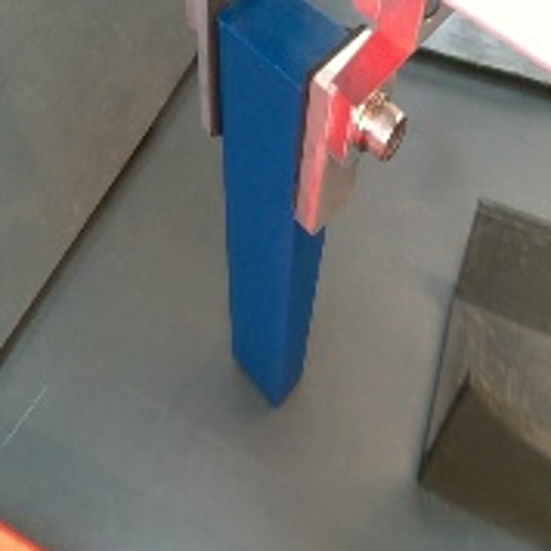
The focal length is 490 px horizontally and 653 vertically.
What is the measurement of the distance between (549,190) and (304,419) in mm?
186

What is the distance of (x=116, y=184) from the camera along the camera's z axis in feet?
1.006

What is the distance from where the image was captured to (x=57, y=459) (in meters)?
0.228

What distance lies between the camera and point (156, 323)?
0.857 feet

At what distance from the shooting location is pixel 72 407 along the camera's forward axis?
9.45 inches

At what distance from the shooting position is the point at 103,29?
30.0cm

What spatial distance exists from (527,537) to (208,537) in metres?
0.134

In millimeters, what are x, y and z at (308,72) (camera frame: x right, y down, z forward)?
(8, -37, 118)

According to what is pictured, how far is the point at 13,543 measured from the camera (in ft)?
0.539

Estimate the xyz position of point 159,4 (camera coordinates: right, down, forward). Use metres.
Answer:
(-0.082, -0.144, 0.332)

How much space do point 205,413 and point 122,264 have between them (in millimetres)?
88

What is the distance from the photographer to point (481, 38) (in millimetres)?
339

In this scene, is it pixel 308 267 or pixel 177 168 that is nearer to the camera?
pixel 308 267

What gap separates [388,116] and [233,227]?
82 mm

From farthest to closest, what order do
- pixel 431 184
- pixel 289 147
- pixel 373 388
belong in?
pixel 431 184 > pixel 373 388 > pixel 289 147

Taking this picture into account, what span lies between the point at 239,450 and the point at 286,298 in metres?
0.079

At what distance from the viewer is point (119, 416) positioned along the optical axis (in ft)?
0.780

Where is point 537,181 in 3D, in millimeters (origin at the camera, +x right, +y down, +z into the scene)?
(159, -43, 304)

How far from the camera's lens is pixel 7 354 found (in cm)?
25.2

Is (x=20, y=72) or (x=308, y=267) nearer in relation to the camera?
(x=308, y=267)

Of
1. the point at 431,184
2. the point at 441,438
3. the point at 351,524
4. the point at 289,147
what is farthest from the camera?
the point at 431,184

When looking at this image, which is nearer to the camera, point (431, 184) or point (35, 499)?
point (35, 499)

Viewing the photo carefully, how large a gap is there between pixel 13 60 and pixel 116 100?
6.3 cm
